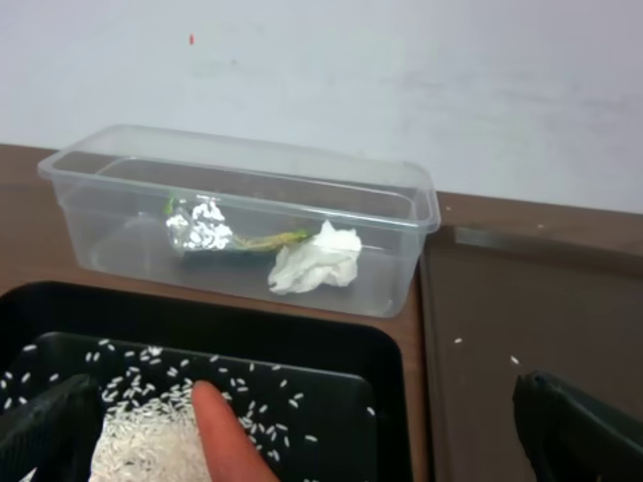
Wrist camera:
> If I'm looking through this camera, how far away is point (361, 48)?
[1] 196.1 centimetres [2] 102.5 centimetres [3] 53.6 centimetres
3
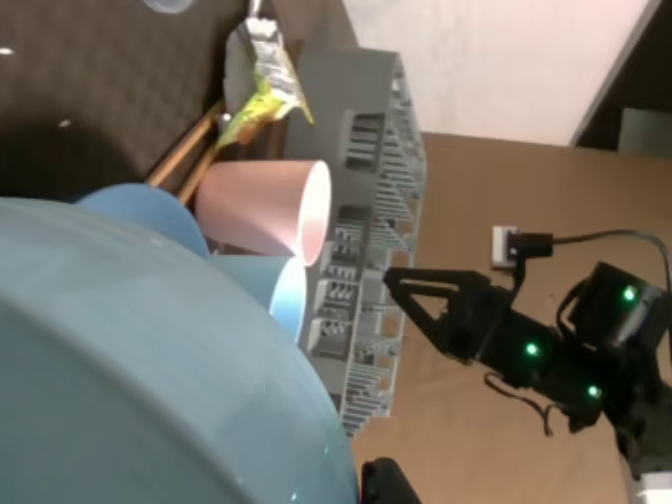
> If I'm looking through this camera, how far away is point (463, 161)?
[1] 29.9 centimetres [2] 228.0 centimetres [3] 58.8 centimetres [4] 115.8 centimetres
4
